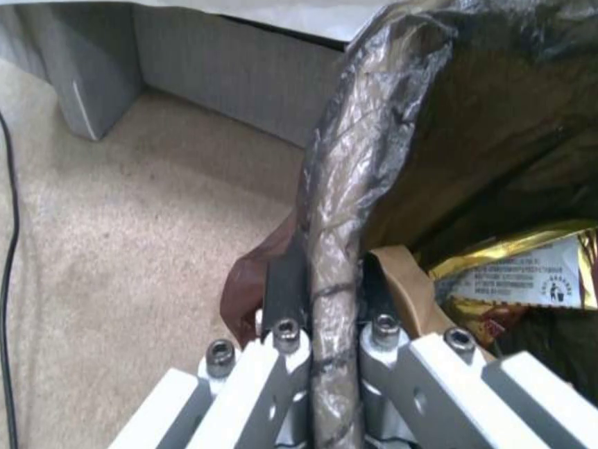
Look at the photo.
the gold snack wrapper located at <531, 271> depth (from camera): 187 mm.
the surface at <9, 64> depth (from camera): 661 mm.
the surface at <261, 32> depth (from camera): 526 mm.
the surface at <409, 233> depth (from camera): 202 mm.
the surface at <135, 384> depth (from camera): 385 mm.
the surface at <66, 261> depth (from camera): 454 mm.
